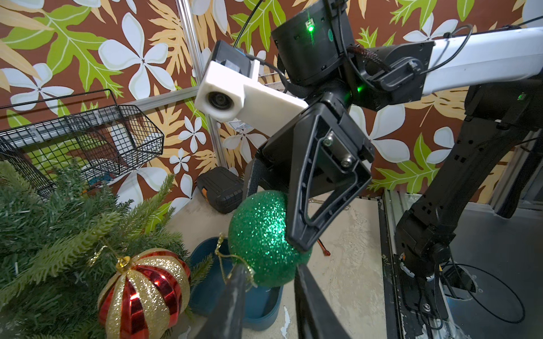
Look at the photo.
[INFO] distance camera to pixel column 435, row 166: 60.8 cm
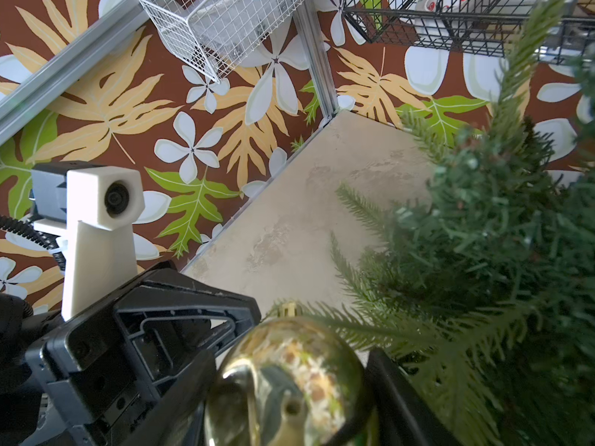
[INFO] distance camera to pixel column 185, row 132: 51.7 cm
